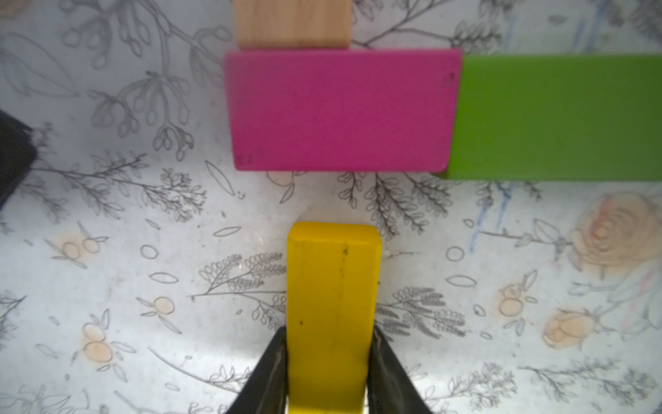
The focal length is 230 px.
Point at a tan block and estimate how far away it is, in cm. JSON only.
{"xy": [292, 22], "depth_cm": 5.7}
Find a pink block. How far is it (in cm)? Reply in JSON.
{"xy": [342, 110], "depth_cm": 6.1}
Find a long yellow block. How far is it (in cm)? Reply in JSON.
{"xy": [333, 305], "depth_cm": 7.9}
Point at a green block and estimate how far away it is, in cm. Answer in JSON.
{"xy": [558, 116], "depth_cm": 6.0}
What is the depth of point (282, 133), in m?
0.063
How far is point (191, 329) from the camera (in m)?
0.099
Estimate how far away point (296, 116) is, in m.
0.062
